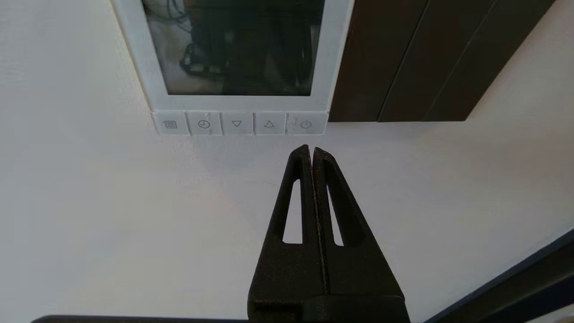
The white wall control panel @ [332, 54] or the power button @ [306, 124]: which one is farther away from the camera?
the power button
